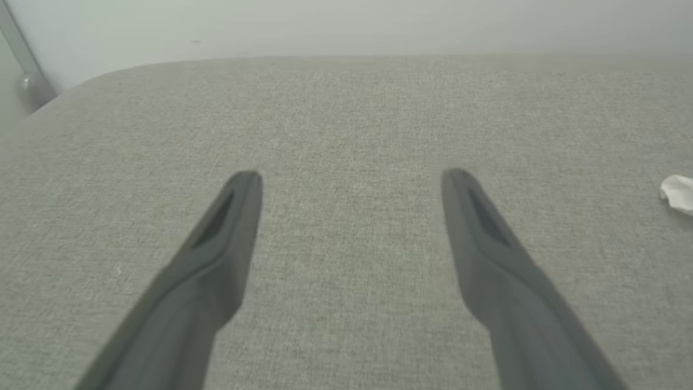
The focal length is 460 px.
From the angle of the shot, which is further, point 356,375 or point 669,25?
point 669,25

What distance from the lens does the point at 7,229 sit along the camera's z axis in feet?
0.87

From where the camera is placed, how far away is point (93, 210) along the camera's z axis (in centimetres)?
26.6

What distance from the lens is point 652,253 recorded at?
0.20 metres

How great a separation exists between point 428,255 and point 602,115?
6.45 inches

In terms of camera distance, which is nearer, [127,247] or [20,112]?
[127,247]

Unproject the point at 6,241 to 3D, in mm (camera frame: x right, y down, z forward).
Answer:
(-186, 25, 257)

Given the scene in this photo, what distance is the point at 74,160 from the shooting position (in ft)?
1.02

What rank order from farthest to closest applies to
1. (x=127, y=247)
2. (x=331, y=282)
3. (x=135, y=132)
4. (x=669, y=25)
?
(x=669, y=25) → (x=135, y=132) → (x=127, y=247) → (x=331, y=282)

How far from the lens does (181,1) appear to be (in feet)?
1.98

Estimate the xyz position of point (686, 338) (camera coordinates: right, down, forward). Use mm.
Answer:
(128, 54, 168)

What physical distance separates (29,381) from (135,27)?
0.58 metres

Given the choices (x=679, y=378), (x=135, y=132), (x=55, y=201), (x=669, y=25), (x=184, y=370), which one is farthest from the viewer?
(x=669, y=25)

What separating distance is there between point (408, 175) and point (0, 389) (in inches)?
8.00

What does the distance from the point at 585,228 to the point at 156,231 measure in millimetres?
212

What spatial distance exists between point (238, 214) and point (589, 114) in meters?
0.27

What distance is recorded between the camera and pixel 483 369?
170mm

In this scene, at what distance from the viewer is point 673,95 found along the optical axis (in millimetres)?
292

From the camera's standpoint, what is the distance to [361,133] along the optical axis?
0.29 meters

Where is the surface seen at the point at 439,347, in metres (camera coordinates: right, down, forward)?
(0.035, 0.058, 0.179)

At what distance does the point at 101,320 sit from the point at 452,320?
150 millimetres

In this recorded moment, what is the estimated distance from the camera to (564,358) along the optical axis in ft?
0.21

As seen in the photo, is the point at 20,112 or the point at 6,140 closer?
the point at 6,140
